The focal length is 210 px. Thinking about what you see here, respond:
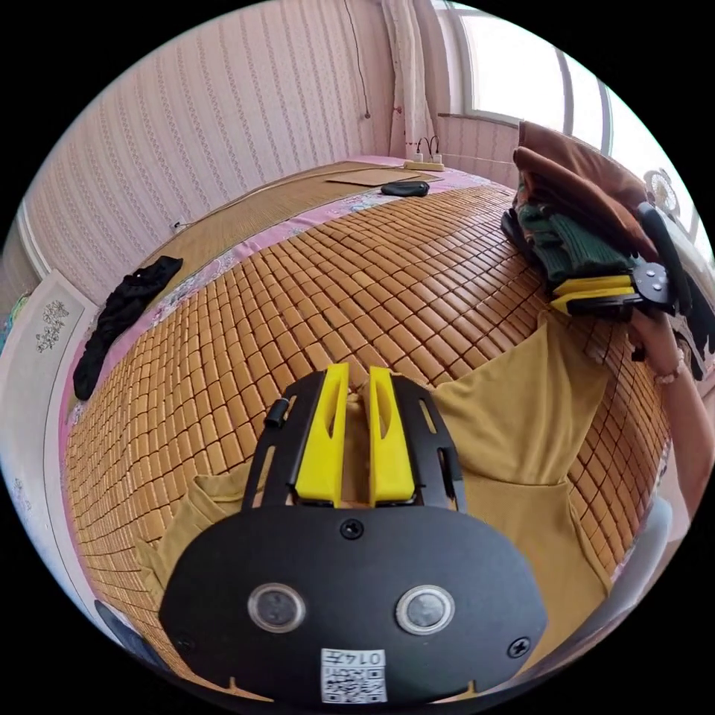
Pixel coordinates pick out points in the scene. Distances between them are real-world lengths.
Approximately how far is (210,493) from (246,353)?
0.685 feet

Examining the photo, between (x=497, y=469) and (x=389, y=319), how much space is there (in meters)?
0.24

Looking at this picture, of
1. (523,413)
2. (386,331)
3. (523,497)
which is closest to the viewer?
(523,497)

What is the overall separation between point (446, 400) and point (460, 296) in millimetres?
185

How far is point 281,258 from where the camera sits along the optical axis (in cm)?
42.6

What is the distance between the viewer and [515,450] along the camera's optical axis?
0.600 feet

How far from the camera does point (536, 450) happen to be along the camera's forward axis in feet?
0.58

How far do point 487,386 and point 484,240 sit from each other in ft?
1.24

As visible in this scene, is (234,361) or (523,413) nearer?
(523,413)

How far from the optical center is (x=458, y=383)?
0.764 ft

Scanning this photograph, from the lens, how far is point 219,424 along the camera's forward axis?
0.813ft

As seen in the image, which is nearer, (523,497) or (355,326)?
(523,497)

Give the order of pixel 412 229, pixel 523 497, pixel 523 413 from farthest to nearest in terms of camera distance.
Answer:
pixel 412 229, pixel 523 413, pixel 523 497

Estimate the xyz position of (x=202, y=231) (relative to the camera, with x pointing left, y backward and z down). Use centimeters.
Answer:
(82.1, -76.7, -69.5)

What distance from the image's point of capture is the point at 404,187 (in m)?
0.57

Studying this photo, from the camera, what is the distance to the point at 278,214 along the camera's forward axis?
619 mm

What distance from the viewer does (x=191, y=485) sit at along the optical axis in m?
0.20

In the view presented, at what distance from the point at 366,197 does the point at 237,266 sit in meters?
0.49

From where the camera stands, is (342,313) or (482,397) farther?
(342,313)

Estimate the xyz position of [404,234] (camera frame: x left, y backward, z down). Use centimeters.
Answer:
(-10.5, -42.5, -30.3)

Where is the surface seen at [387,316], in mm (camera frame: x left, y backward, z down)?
(-41, -296, -71)

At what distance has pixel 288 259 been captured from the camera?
41.8 cm

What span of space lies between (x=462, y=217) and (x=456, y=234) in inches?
5.25
